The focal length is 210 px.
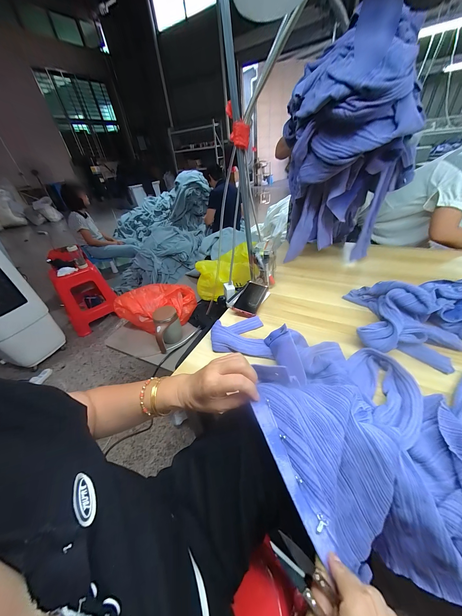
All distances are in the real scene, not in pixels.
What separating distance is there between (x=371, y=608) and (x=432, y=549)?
0.717ft

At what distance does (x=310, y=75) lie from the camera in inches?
23.14

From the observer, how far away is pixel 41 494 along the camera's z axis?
0.512ft

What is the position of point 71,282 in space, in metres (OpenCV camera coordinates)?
(-1.239, -0.196, 1.608)

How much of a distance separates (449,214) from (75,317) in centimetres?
233.5

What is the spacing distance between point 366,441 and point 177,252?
1984mm

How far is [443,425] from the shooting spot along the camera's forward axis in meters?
0.34

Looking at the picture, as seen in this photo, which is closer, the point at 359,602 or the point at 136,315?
the point at 359,602

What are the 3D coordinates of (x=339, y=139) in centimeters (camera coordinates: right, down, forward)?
(30.7, -47.8, 58.5)

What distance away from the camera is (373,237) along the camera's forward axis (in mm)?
1092

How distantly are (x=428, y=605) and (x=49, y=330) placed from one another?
2194mm

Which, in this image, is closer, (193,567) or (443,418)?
(193,567)

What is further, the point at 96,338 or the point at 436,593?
the point at 96,338

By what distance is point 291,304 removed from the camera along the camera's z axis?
68.0 cm

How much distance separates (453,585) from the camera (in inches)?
10.92

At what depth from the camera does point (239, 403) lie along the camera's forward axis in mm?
290

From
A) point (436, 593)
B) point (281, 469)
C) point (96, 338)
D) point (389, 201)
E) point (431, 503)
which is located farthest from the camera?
point (96, 338)

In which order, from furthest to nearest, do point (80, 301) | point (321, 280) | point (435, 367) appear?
1. point (80, 301)
2. point (321, 280)
3. point (435, 367)

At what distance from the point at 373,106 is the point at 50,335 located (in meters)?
1.99

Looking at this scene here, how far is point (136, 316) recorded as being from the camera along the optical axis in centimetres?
85.7

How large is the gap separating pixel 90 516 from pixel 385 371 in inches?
20.83

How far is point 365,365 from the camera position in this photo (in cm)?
46.7

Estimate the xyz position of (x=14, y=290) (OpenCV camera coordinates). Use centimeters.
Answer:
(-131.0, -10.5, 124.7)
